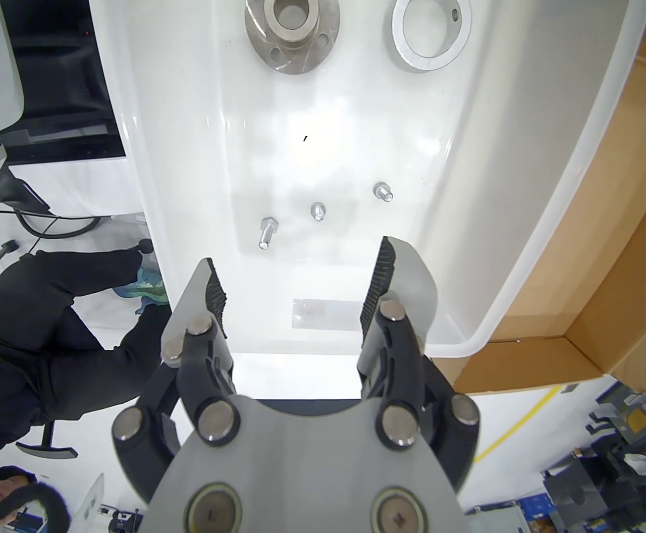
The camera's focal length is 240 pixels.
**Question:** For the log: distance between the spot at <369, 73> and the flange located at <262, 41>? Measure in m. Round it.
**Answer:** Approximately 0.07 metres.

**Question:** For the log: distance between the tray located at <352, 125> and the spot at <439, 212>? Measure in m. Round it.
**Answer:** Approximately 0.11 metres.

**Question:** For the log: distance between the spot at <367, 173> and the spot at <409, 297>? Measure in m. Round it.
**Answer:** Approximately 0.13 metres.

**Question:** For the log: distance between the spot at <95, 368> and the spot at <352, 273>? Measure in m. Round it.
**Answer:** Approximately 0.86 metres.

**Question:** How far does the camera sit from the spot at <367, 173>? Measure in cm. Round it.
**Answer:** Depth: 19 centimetres.

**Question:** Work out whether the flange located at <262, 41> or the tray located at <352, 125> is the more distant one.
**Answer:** The tray, by depth.

